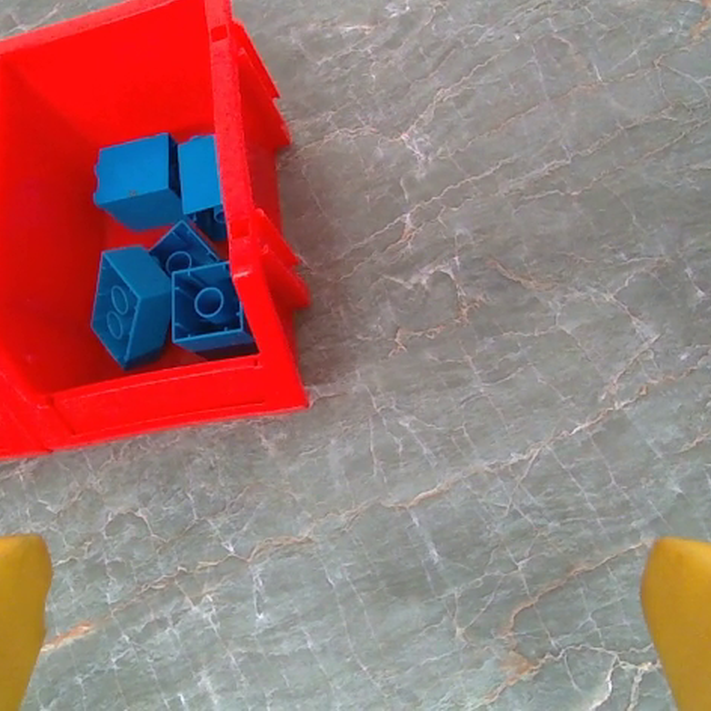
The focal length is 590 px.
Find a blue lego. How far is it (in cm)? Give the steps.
Location: (137, 172)
Endpoints: (133, 143), (141, 230)
Size in the image = √((141 − 133)² + (230 − 143)²) = 87 px
Physical size ≈ 4.3 cm
Depth = focal length × physical size ÷ size in the image = 590 × 4.3 ÷ 87 = 29.2 cm
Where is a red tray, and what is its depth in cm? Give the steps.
Location: (161, 62)
Endpoints: (28, 33), (96, 442)
Size in the image = √((96 − 28)² + (442 − 33)²) = 415 px
Physical size ≈ 18.3 cm
Depth = focal length × physical size ÷ size in the image = 590 × 18.3 ÷ 415 = 26.0 cm
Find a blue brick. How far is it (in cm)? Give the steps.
Location: (208, 311)
Endpoints: (200, 267), (214, 351)
Size in the image = √((214 − 200)² + (351 − 267)²) = 85 px
Physical size ≈ 3.6 cm
Depth = focal length × physical size ÷ size in the image = 590 × 3.6 ÷ 85 = 25.0 cm
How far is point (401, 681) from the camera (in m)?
0.230
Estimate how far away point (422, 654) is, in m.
0.231
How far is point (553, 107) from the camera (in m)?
0.277
